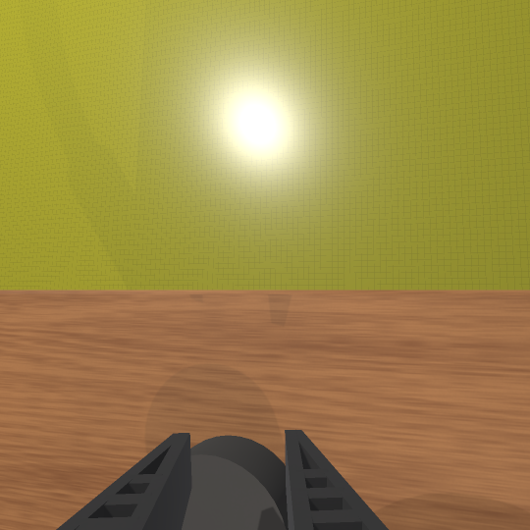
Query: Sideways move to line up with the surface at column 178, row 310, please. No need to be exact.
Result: left 3 cm
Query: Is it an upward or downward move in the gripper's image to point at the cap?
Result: down
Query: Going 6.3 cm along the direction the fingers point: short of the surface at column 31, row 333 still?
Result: yes
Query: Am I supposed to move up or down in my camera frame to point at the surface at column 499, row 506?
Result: down
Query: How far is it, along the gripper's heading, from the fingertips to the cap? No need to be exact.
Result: 2 cm
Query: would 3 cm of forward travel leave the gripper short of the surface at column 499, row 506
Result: no
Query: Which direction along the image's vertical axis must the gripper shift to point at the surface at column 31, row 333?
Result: up
